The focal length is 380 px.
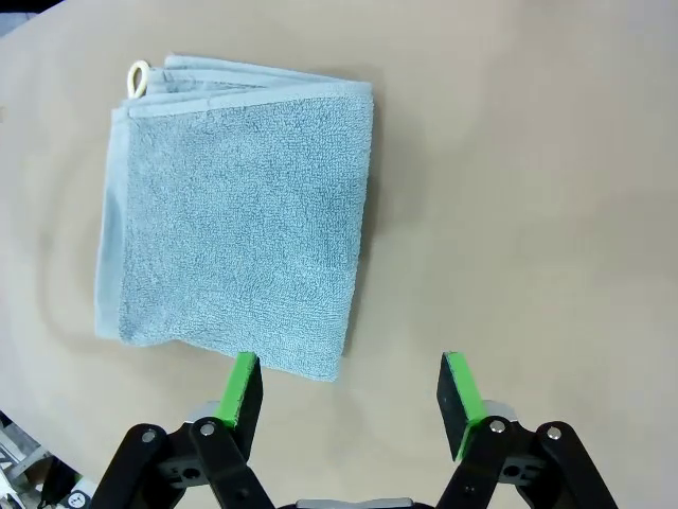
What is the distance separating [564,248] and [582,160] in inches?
1.96

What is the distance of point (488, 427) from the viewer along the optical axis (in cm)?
8.9

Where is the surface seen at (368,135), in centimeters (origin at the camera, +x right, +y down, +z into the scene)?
(1.4, -6.7, 19.5)

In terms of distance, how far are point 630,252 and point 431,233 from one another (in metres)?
0.122

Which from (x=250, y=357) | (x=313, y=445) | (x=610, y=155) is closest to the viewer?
(x=250, y=357)

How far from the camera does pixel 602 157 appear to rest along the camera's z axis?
170 mm

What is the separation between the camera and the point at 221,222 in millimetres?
231

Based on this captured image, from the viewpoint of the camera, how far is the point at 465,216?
7.85 inches

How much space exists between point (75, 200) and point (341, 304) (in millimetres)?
246

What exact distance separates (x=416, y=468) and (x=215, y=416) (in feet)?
0.675

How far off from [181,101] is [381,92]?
13.0cm

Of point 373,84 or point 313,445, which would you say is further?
point 313,445

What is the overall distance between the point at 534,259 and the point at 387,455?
17.1 cm

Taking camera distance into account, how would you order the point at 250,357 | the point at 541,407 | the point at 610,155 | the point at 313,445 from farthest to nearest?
the point at 313,445, the point at 541,407, the point at 610,155, the point at 250,357

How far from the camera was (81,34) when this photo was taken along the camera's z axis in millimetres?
231

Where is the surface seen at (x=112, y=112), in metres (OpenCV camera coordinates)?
(-0.172, -0.113, 0.239)

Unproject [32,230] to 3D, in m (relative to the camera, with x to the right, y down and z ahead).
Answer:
(-0.317, -0.032, 0.302)

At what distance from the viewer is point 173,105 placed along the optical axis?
0.732 feet

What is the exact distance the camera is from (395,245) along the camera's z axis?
214 mm

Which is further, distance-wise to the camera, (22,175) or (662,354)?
(22,175)

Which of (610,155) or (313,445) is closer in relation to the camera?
(610,155)

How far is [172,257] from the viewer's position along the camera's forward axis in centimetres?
24.9

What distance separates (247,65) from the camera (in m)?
0.207
